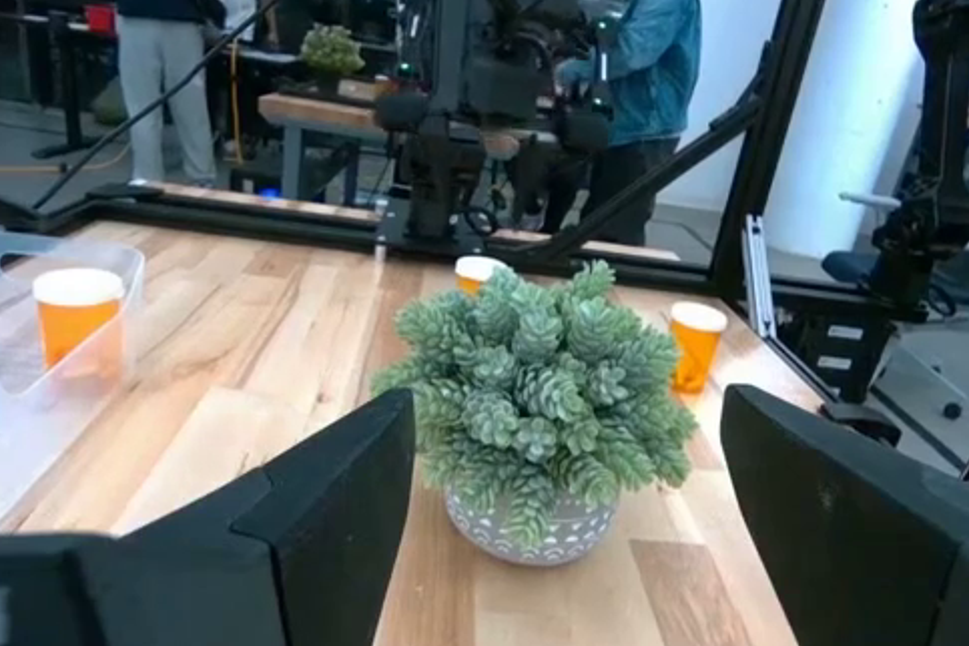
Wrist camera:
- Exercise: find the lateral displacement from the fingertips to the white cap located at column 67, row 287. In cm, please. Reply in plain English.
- From here, 27.4 cm left.
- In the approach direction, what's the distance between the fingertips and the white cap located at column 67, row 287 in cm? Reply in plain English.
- I'd say 25.9 cm.
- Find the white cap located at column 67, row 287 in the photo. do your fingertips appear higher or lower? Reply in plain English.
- In the photo, the fingertips appear lower than the white cap located at column 67, row 287.
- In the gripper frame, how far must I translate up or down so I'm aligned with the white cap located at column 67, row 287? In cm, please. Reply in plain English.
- Go 6.4 cm down.
